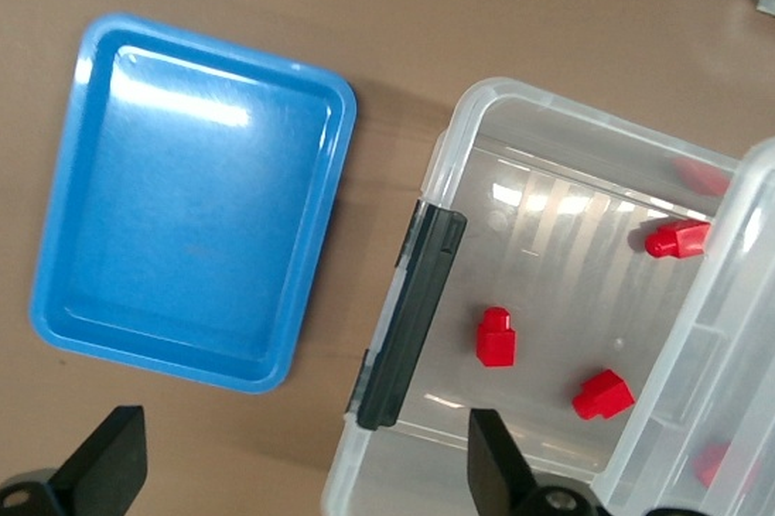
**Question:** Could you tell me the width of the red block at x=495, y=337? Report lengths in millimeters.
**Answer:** Approximately 41 millimeters.

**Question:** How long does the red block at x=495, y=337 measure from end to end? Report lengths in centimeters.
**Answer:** Looks like 6.0 centimeters.

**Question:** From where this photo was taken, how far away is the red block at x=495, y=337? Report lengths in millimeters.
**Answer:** It's about 554 millimeters away.

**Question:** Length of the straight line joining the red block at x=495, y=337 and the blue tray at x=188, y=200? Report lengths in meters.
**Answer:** approx 0.341 meters

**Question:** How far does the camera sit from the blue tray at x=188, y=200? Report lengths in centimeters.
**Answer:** 55.6 centimeters from the camera.

